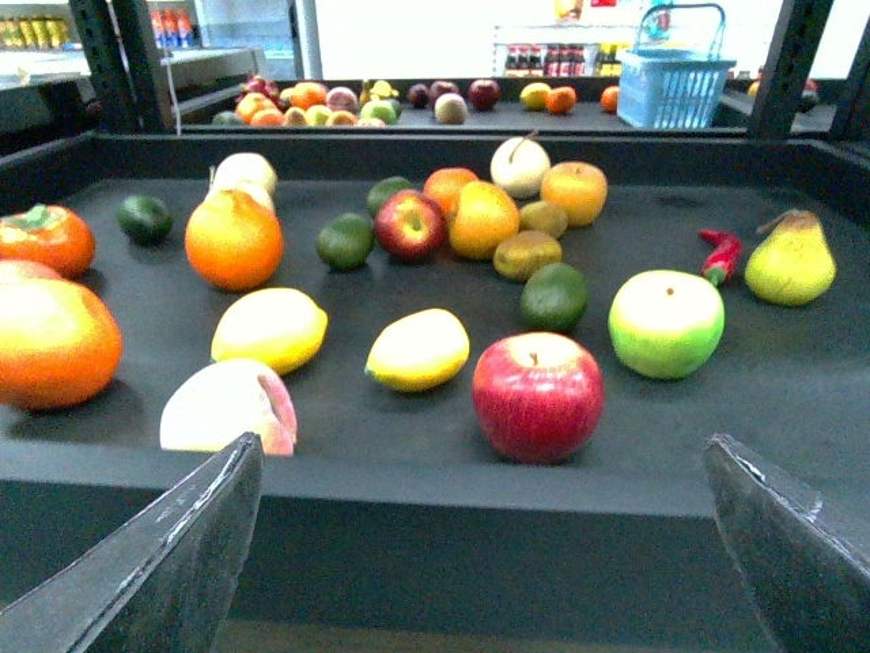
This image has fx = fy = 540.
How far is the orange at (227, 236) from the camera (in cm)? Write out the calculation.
Physical size ~ 9.9 cm
Opposite edges: (193, 212), (274, 271)
Apparent size = sqrt((274 - 193)**2 + (271 - 212)**2) = 100 px
Distance = focal length * physical size / apparent size = 540 * 9.9 / 100 = 53.5 cm
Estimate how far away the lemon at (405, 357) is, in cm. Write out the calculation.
Physical size ~ 8.4 cm
Opposite edges: (368, 373), (466, 331)
Apparent size = sqrt((466 - 368)**2 + (373 - 331)**2) = 107 px
Distance = focal length * physical size / apparent size = 540 * 8.4 / 107 = 42.4 cm
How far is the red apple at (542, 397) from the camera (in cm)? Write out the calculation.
Physical size ~ 8.1 cm
Opposite edges: (472, 397), (604, 397)
Apparent size = 604 - 472 = 132 px
Distance = focal length * physical size / apparent size = 540 * 8.1 / 132 = 33.1 cm
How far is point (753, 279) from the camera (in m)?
0.54
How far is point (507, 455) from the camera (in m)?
0.33
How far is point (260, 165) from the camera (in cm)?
76.4
